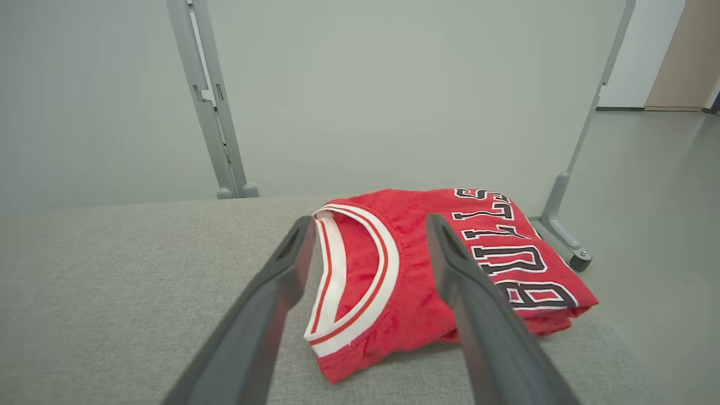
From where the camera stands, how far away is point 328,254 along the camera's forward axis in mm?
270

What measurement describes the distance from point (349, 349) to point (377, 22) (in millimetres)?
643

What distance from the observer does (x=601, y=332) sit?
242 mm

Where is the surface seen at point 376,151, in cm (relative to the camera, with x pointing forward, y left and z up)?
(75.5, -4.8, 14.0)

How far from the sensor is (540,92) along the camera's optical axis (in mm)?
703

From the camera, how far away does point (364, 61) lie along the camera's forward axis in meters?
0.64

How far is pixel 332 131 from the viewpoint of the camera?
2.363 feet

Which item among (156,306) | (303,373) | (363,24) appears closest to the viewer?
(303,373)

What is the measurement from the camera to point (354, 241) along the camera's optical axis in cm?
27.8

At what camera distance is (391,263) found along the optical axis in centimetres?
23.4

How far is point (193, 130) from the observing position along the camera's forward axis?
0.68 m

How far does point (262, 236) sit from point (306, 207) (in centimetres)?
8.8

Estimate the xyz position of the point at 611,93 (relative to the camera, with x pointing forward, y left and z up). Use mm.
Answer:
(2691, -2539, 1099)

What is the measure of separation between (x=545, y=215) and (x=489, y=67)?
528 millimetres

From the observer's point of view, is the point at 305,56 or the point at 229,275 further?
the point at 305,56

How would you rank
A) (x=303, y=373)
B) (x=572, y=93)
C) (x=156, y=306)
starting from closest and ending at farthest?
(x=303, y=373) → (x=156, y=306) → (x=572, y=93)

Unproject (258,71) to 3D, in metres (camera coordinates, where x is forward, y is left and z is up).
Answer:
(0.633, 0.230, 0.302)

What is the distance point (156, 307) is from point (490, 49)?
0.78 metres

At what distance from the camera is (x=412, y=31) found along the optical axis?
61.5cm

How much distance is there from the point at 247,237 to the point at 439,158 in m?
0.59

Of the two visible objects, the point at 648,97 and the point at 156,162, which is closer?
the point at 156,162

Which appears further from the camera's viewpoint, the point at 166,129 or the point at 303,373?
the point at 166,129

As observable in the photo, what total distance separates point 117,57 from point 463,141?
0.84 metres
